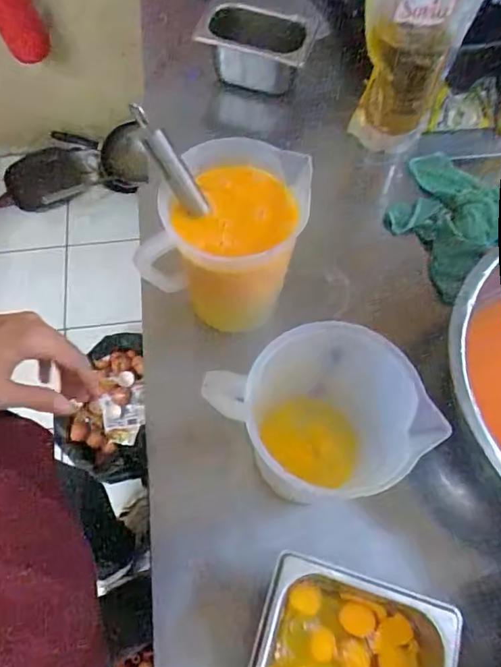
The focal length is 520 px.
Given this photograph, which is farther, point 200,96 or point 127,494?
point 127,494

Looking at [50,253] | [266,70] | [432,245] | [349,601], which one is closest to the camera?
[349,601]

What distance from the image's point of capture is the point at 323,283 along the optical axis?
0.74 meters

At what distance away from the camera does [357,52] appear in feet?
2.64

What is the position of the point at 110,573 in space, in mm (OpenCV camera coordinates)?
(-317, 544, 1204)

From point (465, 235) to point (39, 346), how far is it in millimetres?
556

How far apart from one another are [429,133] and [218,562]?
67.6 cm

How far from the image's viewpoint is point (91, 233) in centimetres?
154.5

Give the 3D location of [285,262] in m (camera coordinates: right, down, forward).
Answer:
(0.039, -0.080, 0.582)

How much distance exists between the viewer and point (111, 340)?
1363 millimetres

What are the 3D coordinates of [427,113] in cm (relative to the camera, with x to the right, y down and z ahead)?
(26.4, -32.9, 75.9)

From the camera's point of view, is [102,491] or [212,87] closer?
[212,87]

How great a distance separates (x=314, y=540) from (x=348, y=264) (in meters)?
0.37

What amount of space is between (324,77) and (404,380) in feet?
2.00

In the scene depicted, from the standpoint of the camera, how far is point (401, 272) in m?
0.72

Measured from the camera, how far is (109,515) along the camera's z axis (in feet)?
3.96

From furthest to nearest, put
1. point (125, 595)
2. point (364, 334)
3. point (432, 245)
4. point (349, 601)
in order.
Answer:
point (125, 595)
point (432, 245)
point (349, 601)
point (364, 334)

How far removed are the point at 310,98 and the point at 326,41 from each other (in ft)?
0.35

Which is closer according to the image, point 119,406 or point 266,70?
point 266,70

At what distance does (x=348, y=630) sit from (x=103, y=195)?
4.439 feet

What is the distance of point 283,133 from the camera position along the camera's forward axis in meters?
0.96

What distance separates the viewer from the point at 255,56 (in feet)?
2.54

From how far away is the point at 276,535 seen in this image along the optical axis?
62.7 cm
